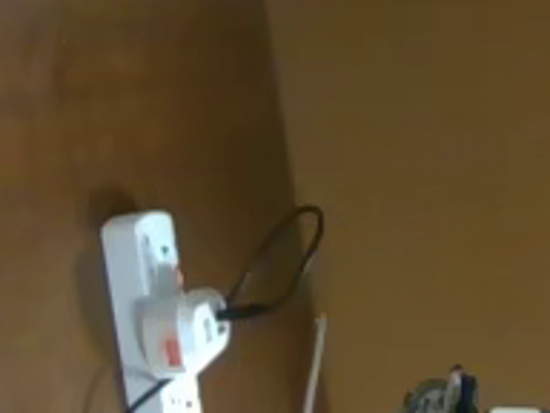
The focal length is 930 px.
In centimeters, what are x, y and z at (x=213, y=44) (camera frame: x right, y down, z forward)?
(-5.2, -14.7, 87.6)

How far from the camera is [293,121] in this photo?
1.041 m

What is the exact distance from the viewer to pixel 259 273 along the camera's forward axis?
923mm

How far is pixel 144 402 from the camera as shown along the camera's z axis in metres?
0.669

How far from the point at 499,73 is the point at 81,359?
51.9 cm

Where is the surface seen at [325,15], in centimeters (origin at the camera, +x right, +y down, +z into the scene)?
(5.4, -20.4, 101.1)

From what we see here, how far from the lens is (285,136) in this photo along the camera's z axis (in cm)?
103.8

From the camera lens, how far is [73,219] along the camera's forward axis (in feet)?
2.077

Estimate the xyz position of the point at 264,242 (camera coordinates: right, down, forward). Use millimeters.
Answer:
(-5, 34, 947)

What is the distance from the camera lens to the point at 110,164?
2.248 feet

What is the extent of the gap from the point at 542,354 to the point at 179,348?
479mm

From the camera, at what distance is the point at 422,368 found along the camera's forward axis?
1028 millimetres

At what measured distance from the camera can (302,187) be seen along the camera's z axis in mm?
1048

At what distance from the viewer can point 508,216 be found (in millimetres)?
965
